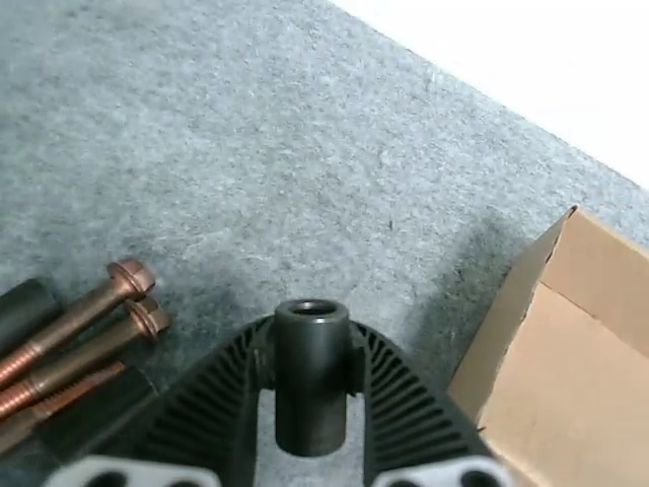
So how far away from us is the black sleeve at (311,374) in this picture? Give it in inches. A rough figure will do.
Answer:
4 inches
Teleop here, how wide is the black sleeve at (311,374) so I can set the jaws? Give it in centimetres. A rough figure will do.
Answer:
2 centimetres
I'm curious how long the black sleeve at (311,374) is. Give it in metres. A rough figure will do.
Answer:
0.04 metres
